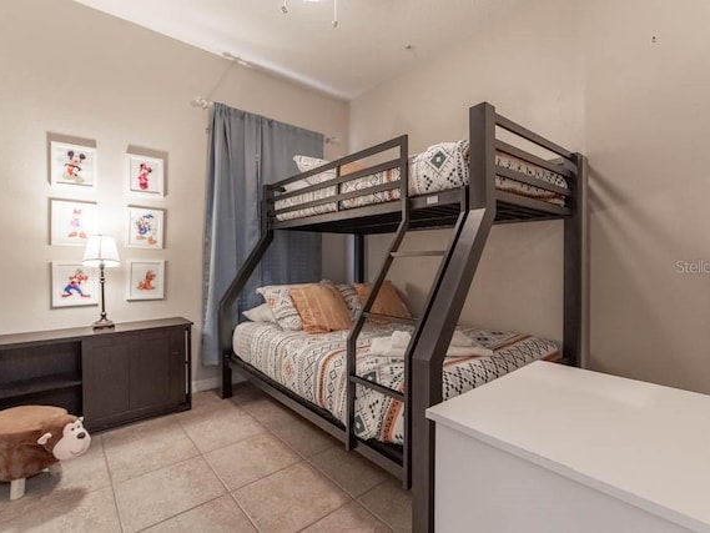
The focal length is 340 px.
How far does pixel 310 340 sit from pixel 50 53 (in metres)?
2.62

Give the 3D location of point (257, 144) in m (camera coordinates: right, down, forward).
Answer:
(-0.90, -1.12, 3.13)

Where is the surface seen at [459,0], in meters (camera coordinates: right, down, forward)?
(0.72, -1.84, 2.37)

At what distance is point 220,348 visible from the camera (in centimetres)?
282

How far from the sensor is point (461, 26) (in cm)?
263

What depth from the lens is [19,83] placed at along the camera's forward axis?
219 centimetres

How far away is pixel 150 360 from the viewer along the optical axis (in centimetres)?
236

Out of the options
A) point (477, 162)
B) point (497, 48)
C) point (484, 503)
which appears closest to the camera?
point (484, 503)

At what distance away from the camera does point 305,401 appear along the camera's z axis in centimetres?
201

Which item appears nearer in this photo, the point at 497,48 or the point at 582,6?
the point at 582,6

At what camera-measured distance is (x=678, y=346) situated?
6.06ft

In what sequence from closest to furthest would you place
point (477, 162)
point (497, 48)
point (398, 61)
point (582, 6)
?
point (477, 162)
point (582, 6)
point (497, 48)
point (398, 61)

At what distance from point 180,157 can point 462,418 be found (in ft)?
9.40

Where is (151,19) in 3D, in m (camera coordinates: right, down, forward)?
(-1.54, -1.87, 2.57)

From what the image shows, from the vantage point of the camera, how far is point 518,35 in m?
2.43

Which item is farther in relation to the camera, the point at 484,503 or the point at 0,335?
the point at 0,335

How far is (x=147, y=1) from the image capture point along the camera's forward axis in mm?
2376

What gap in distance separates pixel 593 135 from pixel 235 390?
3254 mm

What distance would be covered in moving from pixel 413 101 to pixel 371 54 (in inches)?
21.7

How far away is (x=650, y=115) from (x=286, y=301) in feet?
8.39

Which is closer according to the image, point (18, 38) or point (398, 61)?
point (18, 38)

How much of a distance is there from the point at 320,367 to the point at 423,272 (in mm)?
1574

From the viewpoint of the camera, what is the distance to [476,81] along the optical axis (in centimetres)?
270
